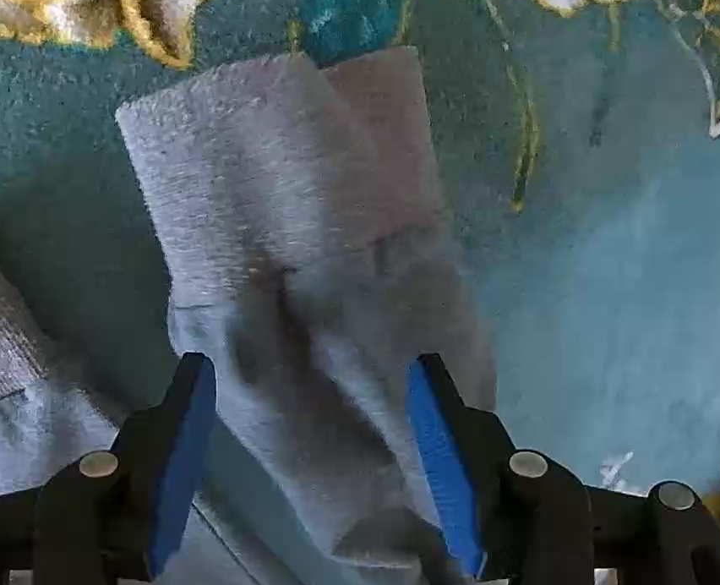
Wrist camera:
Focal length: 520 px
**Report the point-to-point distance between point [541, 331] and point [43, 182]. I need it in centimetres. Tell me briefly.**
Just about 20.0 centimeters.

**Which of point [541, 331] and point [43, 182] is at the front, depth-wise? Tell me briefly.**
Should be point [43, 182].

**Tell me which of point [388, 247] and point [699, 445] sits nearer to the lens. Answer in a sentence.**
It's point [388, 247].

**Range to point [527, 390], in centimetres? Tell me briefly.**
About 22.8 centimeters from the camera.

**How do point [353, 269] and point [675, 276] compare, which is closer to the camera? Answer in a sentence.**
Point [353, 269] is closest.

